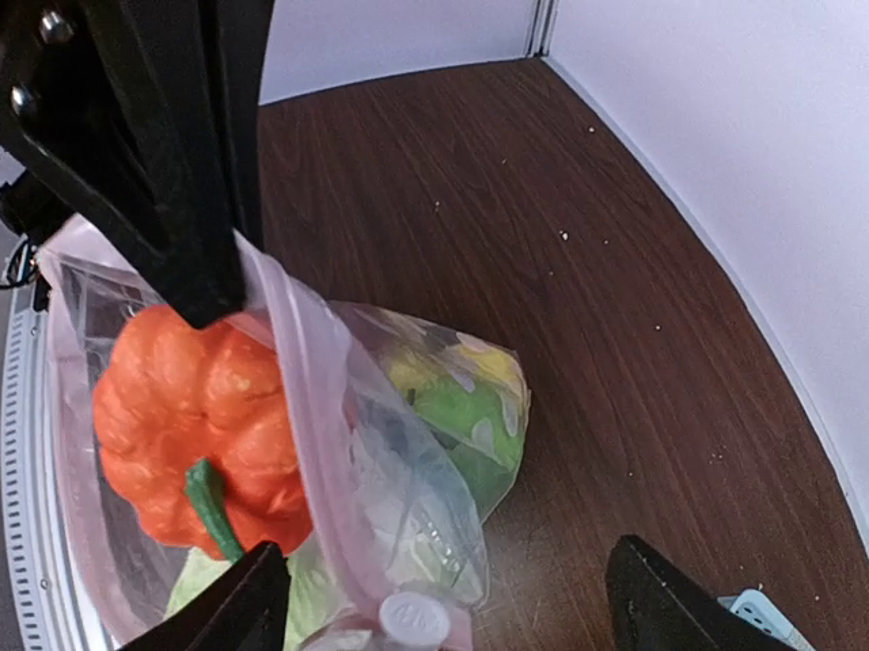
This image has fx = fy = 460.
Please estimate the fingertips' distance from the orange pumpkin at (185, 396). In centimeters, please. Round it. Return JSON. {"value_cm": 7}
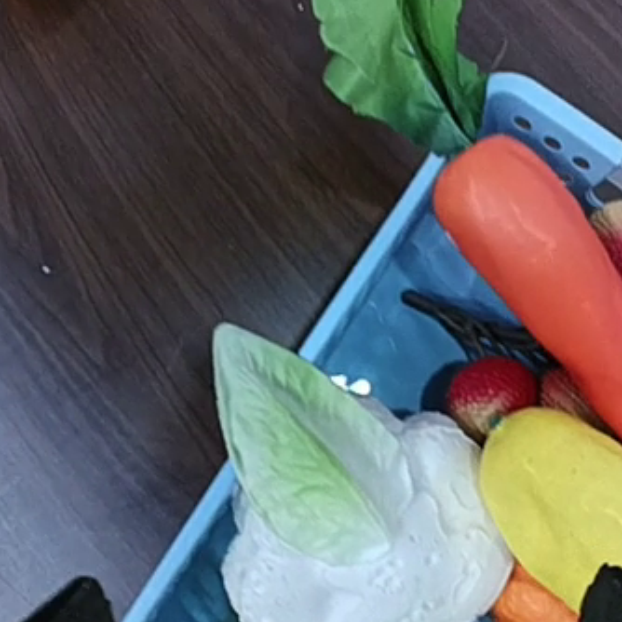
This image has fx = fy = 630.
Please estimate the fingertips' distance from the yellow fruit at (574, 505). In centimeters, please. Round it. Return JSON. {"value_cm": 12}
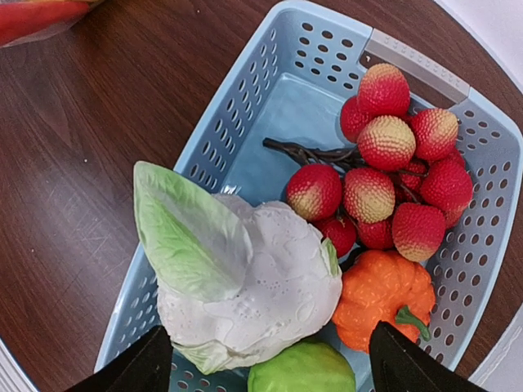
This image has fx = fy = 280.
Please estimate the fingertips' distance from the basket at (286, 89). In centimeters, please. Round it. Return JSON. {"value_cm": 20}
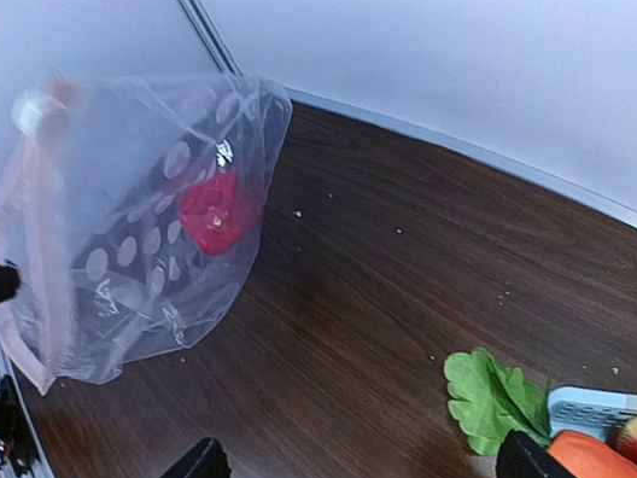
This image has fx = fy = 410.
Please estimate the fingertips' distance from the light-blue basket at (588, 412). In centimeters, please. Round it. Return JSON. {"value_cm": 26}
